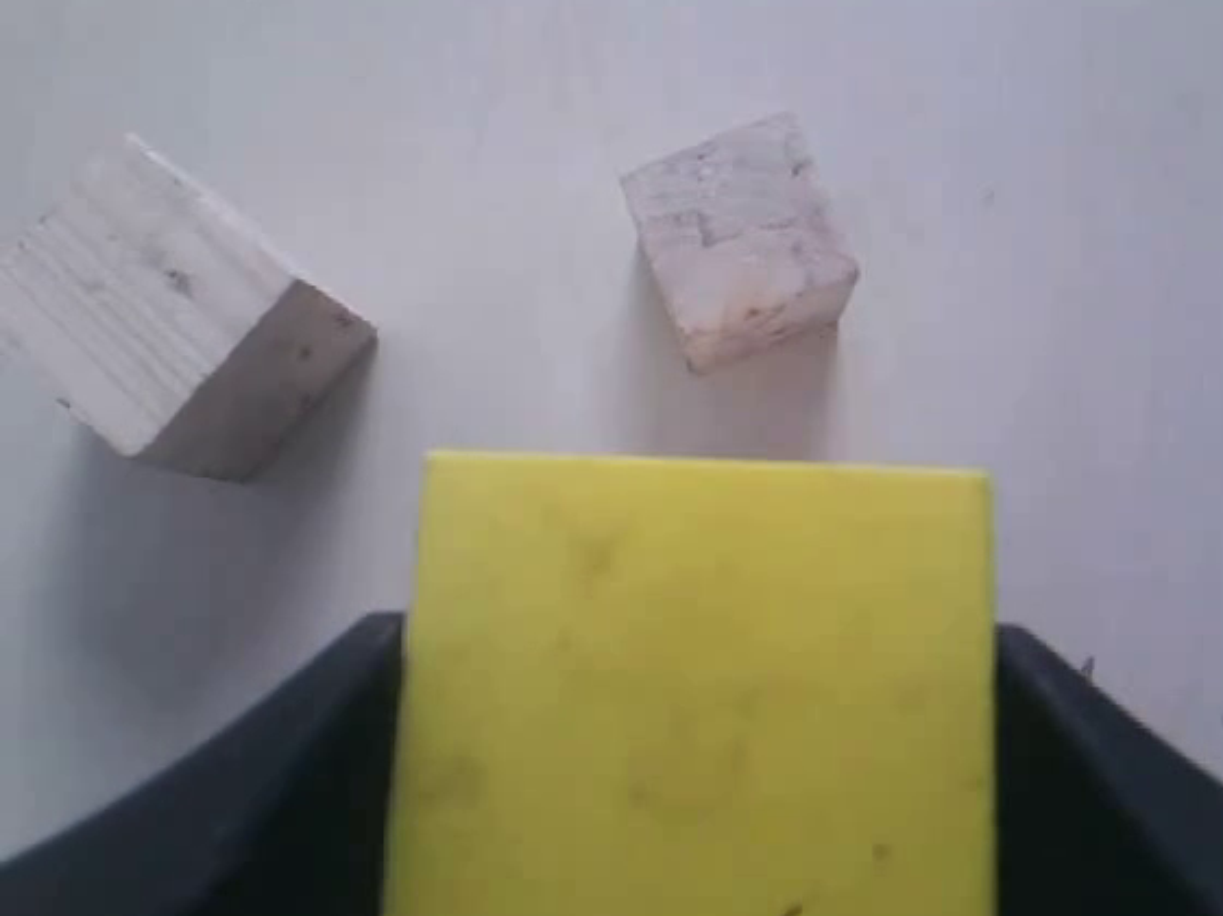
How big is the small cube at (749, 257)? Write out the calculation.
Actual size ≈ 4.7 cm
Endpoints: (704, 143), (783, 340)
Apparent size = √((783 - 704)² + (340 - 143)²) = 212 px
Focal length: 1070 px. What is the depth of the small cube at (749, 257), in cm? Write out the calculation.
Depth = focal length · actual size / apparent size = 1070 · 4.7 / 212 = 23.7 cm
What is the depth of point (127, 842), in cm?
7.2
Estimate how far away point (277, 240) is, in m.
0.268
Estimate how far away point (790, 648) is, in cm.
10.7
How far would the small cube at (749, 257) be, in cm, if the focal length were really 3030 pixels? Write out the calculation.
Depth = focal length · actual size / apparent size = 3030 · 4.7 / 212 = 67.2 cm
